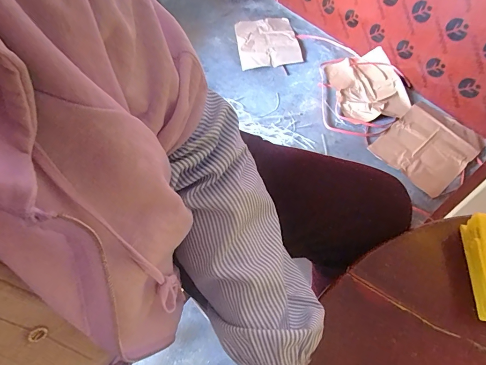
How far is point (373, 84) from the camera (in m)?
1.245
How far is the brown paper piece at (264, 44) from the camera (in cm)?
146.3
